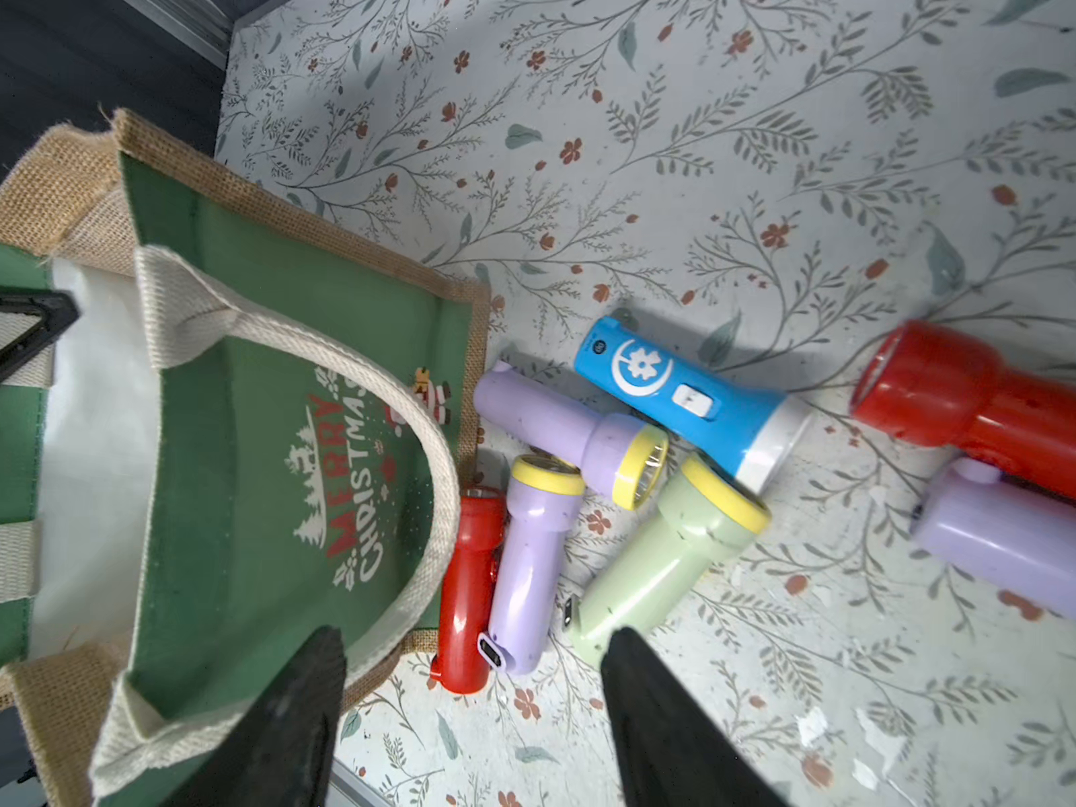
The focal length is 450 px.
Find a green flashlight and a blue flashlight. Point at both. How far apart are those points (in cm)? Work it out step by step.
Green flashlight: at (664, 559), depth ≈ 22.5 cm
Blue flashlight: at (684, 399), depth ≈ 22.7 cm
Gap across the image ≈ 7.5 cm
Depth gap = 22.7 - 22.5 = 0.2 cm
Total distance = √(gap across the image² + depth gap²) = √(7.5² + 0.2²) = 7.5 cm
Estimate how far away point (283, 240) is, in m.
0.199
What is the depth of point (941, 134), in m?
0.211
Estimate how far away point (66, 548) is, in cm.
25.9
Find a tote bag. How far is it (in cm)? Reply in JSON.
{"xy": [272, 454], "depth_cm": 18.3}
